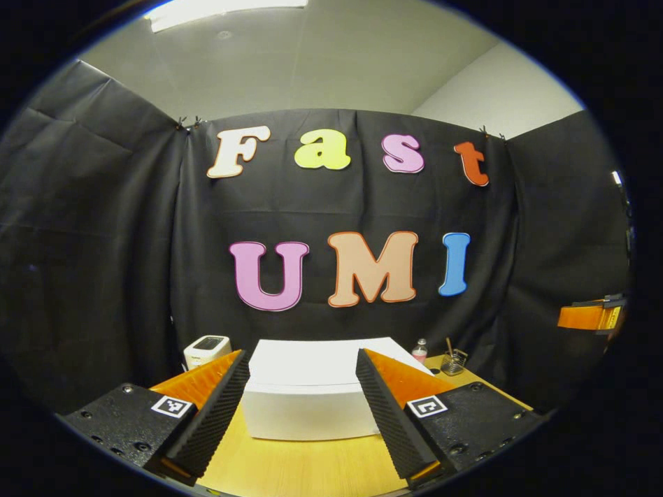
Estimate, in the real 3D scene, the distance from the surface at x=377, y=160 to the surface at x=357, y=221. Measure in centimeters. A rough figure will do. 33 cm.
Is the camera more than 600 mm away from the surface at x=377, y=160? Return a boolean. True
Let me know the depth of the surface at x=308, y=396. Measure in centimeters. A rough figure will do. 33 cm.
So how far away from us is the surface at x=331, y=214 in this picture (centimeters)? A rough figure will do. 80 cm.
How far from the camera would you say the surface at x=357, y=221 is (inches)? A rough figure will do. 31 in.
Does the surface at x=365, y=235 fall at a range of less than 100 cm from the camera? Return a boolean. True
